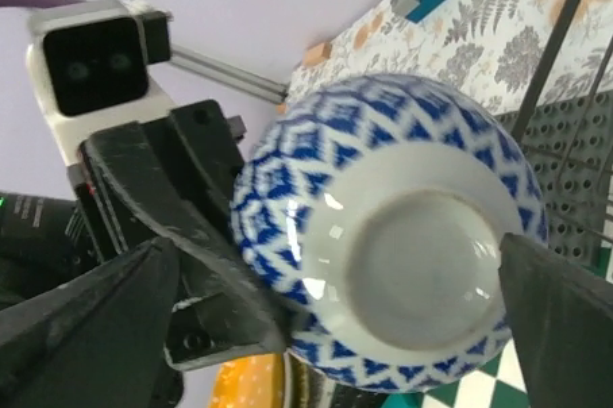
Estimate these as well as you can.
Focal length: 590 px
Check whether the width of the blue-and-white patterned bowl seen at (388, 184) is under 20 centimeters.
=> Yes
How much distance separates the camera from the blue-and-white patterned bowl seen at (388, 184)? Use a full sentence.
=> From the viewpoint of this photo, the blue-and-white patterned bowl seen at (388, 184) is 0.164 meters away.
